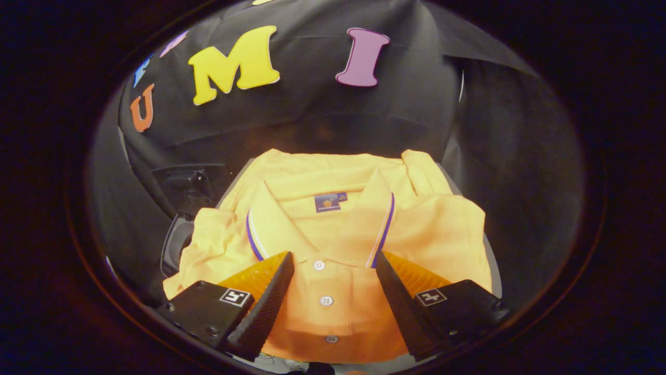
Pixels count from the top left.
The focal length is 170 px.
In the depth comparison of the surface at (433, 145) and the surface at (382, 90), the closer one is the surface at (382, 90).
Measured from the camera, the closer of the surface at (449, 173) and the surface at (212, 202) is the surface at (212, 202).
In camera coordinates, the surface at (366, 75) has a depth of 41 cm.
